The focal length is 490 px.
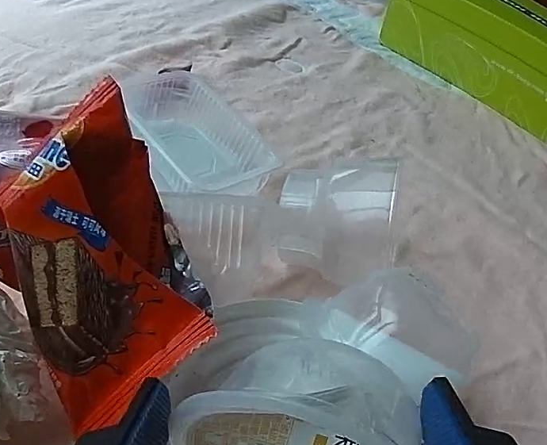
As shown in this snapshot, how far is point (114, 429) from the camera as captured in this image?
89mm

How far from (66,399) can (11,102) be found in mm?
226

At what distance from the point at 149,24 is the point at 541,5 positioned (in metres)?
0.432

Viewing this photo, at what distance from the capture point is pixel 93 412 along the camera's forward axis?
0.446ft

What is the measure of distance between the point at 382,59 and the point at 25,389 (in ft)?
1.380

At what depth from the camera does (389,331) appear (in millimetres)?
149

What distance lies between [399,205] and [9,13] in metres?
0.398

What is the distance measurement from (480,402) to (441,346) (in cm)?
6.1

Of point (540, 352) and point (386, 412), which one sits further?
point (540, 352)

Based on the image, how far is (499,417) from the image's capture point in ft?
0.610

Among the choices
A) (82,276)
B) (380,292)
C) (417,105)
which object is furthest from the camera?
(417,105)

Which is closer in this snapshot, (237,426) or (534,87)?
(237,426)

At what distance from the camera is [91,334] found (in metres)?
0.136

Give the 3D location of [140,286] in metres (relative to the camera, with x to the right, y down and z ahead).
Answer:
(-0.039, 0.018, 0.138)

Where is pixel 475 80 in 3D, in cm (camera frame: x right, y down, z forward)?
(19.2, -14.0, 42.9)

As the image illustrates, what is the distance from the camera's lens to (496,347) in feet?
0.707

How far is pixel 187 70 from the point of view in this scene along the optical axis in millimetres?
350

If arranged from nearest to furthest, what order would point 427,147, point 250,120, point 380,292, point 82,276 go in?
point 82,276 < point 380,292 < point 250,120 < point 427,147

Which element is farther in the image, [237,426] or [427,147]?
[427,147]

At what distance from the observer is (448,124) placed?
1.234 ft

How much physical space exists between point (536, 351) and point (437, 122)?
8.34 inches

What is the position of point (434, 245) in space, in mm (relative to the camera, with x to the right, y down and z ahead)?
(89, 12, 261)

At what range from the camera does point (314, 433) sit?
11.0 cm
